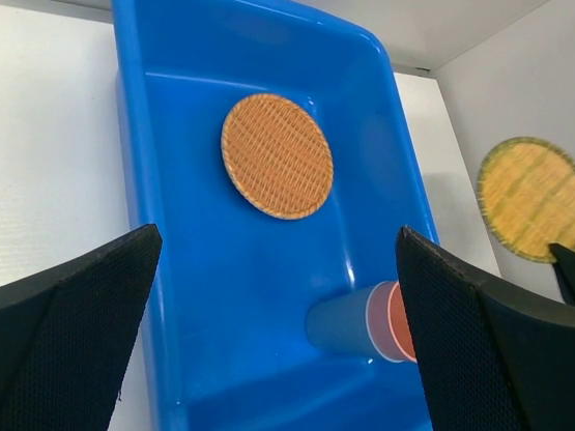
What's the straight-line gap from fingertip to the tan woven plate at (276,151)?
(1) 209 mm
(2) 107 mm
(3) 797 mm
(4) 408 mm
4
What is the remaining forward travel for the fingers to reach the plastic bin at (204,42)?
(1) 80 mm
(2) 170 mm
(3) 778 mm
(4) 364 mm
4
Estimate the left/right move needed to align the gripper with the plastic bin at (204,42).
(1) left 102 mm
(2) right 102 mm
1
